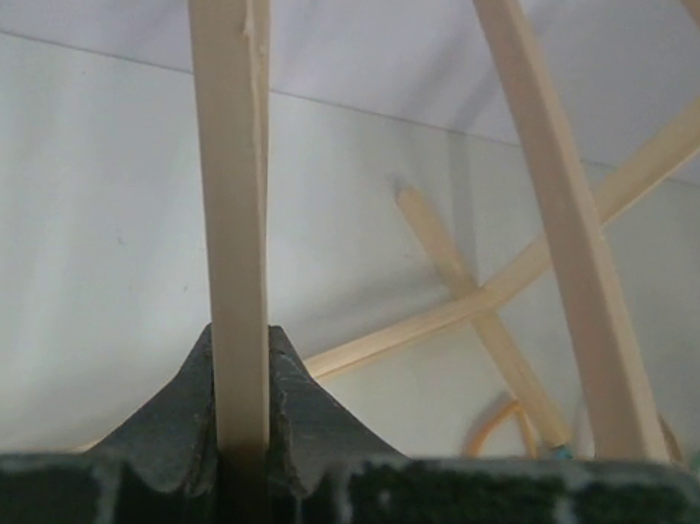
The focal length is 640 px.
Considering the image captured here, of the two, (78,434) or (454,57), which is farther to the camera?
(454,57)

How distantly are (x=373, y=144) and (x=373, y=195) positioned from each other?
0.067 meters

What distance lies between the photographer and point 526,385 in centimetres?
59.9

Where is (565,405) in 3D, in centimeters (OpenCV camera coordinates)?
(19.2, 13.1, 61.5)

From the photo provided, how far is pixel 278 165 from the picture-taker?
25.19 inches

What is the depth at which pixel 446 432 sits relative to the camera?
55.9 cm

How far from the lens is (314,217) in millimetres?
623

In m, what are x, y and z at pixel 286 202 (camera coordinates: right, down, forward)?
(-0.064, -0.058, 0.621)

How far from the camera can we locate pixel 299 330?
0.559m

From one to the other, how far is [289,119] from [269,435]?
2.018 ft

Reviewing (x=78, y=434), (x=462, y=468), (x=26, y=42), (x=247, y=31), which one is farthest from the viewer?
(x=26, y=42)

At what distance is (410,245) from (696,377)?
309mm

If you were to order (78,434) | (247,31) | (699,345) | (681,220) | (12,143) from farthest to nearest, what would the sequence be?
1. (681,220)
2. (699,345)
3. (12,143)
4. (78,434)
5. (247,31)

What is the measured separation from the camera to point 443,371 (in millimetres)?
588

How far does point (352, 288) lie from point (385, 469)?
56.4 centimetres

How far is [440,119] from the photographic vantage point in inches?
28.82

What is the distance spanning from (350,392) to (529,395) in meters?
0.165

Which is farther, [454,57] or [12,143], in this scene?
[454,57]

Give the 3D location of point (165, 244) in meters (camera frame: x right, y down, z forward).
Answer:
(-0.165, -0.016, 0.554)

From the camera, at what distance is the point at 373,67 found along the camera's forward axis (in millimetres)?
662

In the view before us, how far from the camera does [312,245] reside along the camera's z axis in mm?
608

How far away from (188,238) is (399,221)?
21.5cm

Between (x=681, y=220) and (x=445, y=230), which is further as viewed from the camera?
(x=681, y=220)
